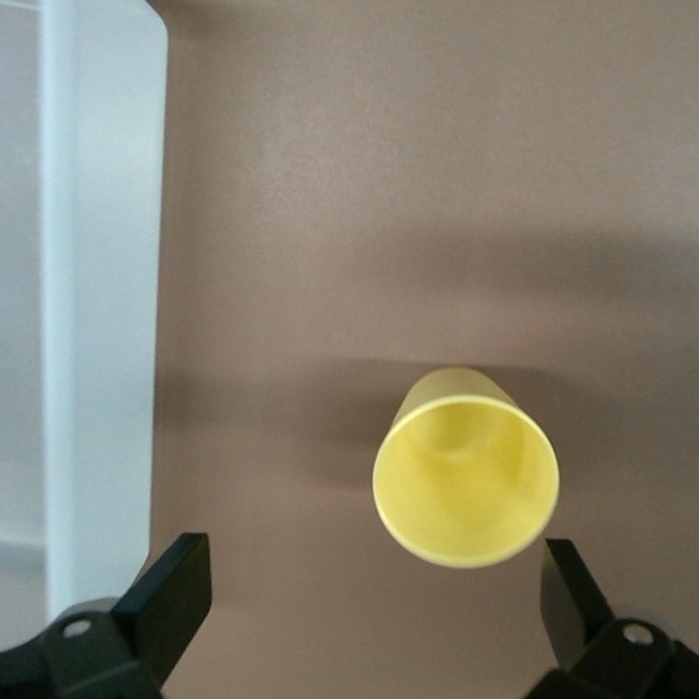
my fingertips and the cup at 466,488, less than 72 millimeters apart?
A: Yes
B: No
B
